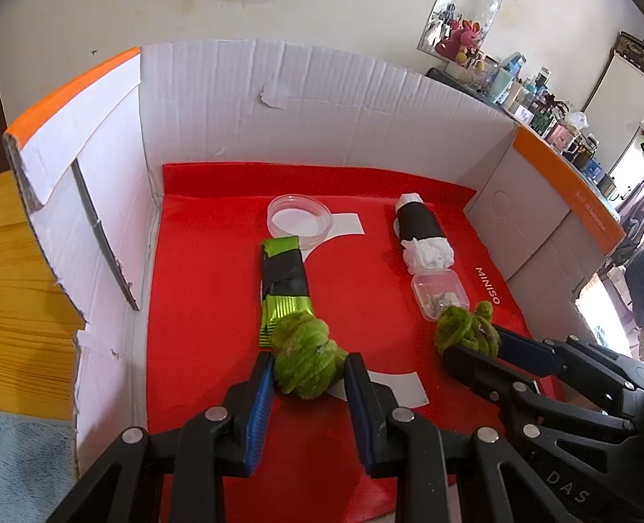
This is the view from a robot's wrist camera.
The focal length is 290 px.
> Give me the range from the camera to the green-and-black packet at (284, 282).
14 cm
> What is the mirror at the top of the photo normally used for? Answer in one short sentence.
It is used for looking at your reflection.
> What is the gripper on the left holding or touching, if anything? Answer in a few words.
Nothing that can be clearly seen
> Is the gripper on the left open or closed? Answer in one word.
Open
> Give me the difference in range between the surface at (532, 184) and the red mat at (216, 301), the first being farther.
4 cm
